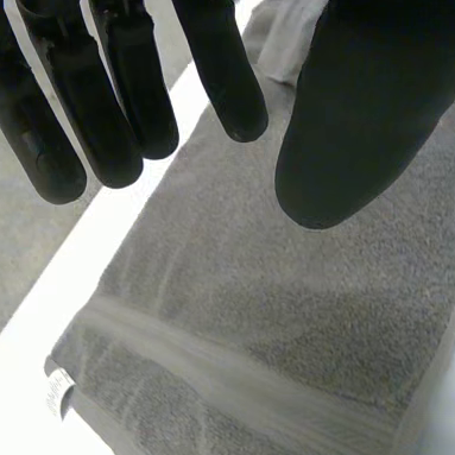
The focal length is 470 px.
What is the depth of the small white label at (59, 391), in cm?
41.5
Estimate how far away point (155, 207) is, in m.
0.55
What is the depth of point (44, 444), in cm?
42.5
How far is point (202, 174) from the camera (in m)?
0.51
